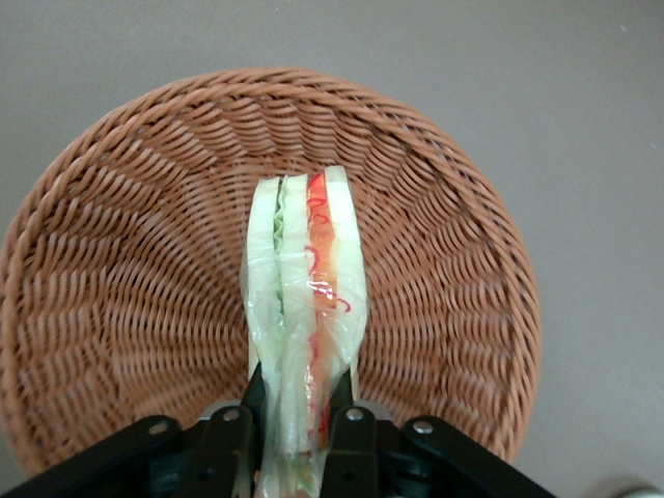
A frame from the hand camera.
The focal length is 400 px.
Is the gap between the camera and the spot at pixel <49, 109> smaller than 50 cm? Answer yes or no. Yes
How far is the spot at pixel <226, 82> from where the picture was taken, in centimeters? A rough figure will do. 20 cm
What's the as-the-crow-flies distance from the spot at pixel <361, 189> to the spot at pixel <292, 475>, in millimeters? 169 mm
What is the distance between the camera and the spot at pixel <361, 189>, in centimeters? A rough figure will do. 25 cm
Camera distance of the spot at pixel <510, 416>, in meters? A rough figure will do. 0.22 m
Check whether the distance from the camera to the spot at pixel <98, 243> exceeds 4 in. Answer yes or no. Yes
